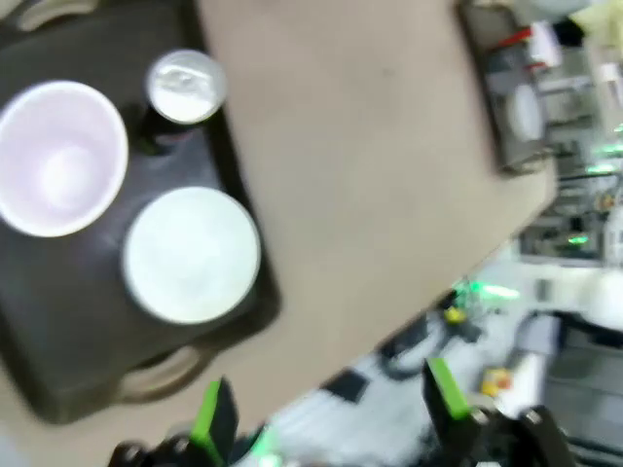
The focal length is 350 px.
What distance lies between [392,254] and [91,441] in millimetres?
451

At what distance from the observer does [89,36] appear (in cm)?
25.4

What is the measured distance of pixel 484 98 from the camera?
23.05 inches

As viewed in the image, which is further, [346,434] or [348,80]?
[346,434]

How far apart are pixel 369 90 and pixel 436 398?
0.429 metres

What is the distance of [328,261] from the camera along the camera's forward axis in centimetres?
43.4

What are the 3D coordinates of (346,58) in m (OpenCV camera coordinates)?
(0.055, -0.241, 0.422)

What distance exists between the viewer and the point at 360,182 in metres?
0.452

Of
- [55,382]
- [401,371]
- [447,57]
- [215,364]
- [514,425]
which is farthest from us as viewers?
[401,371]

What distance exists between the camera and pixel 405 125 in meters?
0.486

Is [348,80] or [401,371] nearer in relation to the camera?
[348,80]

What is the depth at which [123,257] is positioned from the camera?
301 millimetres

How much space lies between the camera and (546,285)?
0.732 meters

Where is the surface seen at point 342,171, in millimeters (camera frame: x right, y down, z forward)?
(48, -87, 434)

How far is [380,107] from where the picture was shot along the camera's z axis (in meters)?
0.459

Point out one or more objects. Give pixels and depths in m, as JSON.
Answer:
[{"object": "tray", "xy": [58, 361], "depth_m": 0.266}]

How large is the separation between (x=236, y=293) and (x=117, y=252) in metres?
0.121

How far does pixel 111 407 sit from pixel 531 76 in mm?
1021
